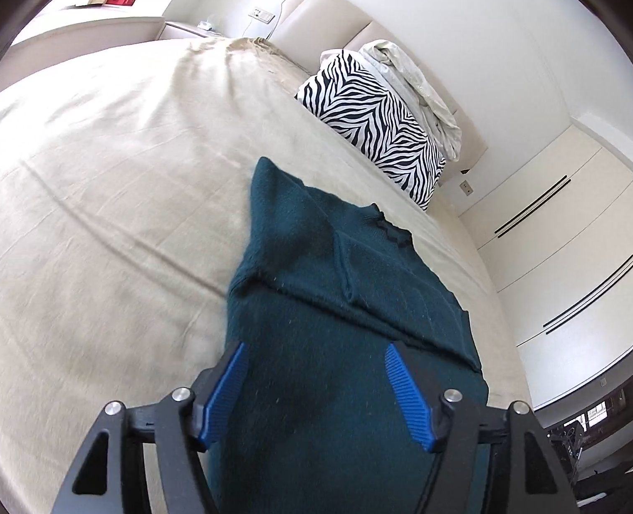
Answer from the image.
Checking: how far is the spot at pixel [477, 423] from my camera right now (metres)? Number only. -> 0.051
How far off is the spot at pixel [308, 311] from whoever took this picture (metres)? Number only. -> 0.192
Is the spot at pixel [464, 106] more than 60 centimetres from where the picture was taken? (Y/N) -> Y
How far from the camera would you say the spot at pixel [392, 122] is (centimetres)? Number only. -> 71.2
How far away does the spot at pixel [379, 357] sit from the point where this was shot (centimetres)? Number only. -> 21.8
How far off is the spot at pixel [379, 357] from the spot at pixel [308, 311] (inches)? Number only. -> 3.4
